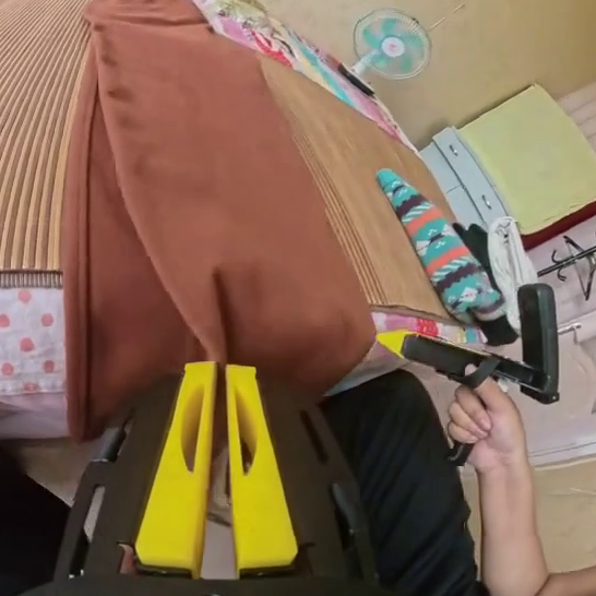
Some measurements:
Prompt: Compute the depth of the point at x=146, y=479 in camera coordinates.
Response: 2.4 inches.

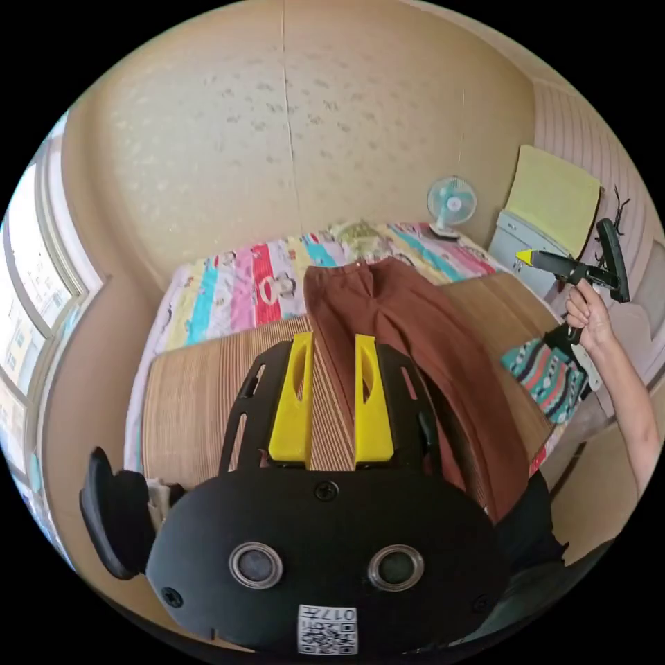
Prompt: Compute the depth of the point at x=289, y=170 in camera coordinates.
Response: 36.1 inches.

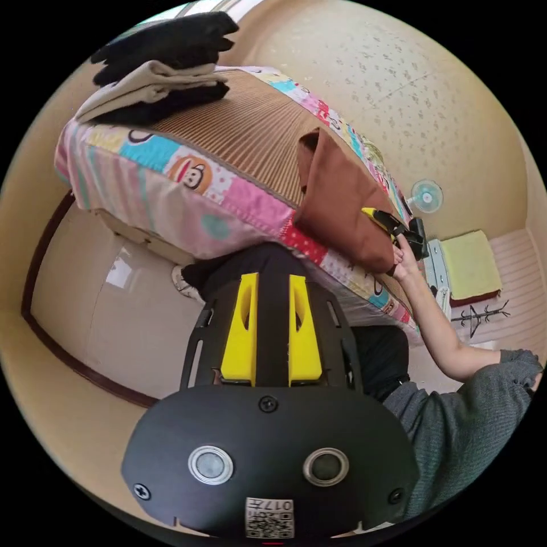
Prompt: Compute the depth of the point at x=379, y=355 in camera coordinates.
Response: 20.0 inches.

